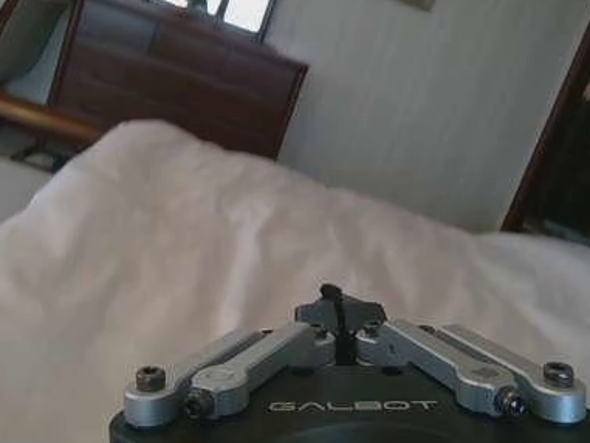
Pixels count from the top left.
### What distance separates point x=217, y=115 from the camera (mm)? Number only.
3004

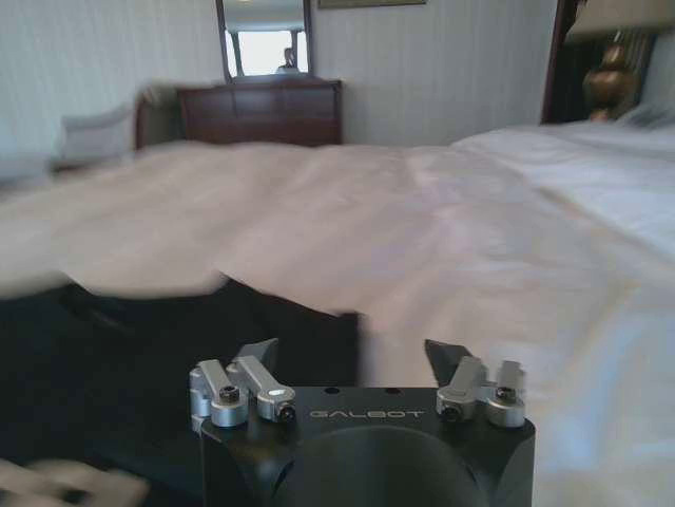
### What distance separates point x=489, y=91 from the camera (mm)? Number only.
3199

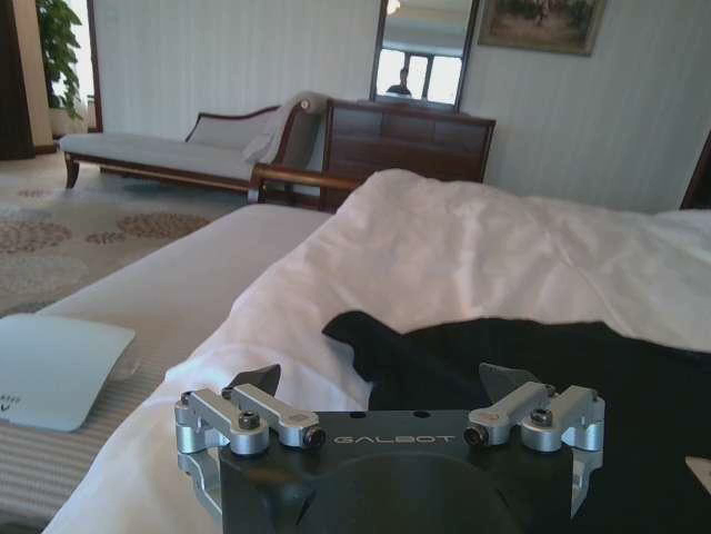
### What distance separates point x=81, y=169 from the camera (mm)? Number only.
3883

